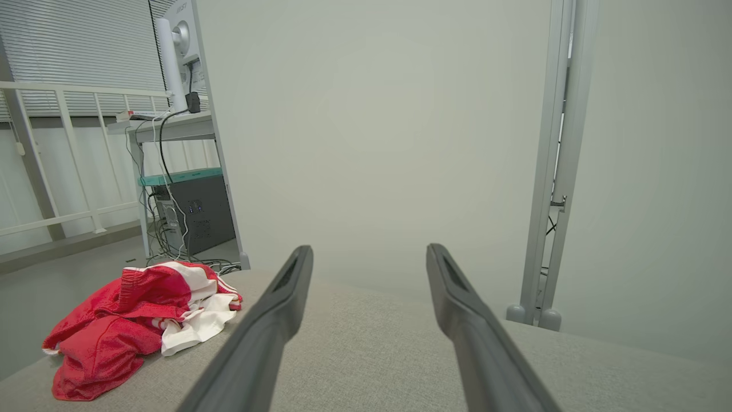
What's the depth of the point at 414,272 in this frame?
It's about 74.7 centimeters away.
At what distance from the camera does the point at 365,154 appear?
Depth: 71.9 centimeters.
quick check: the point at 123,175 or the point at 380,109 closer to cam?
Closer: the point at 380,109
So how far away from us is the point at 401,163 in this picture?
Roughly 68.2 centimeters.
